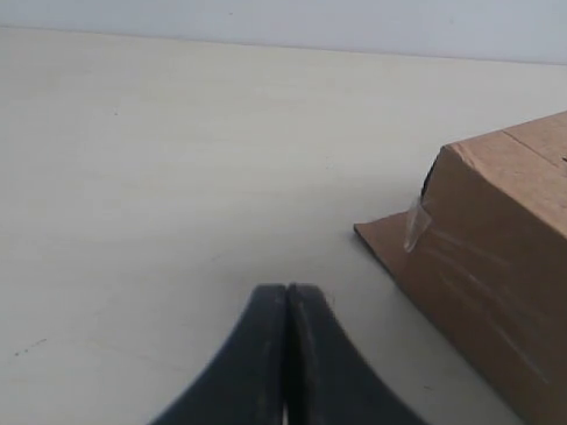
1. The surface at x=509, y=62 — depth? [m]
0.677m
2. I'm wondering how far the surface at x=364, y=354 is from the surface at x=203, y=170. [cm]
20.1cm
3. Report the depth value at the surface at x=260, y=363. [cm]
8.6cm
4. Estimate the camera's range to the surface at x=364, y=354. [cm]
32.9cm
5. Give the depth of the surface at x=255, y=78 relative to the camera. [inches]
23.2in
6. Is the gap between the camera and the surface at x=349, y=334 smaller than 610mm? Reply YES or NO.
YES
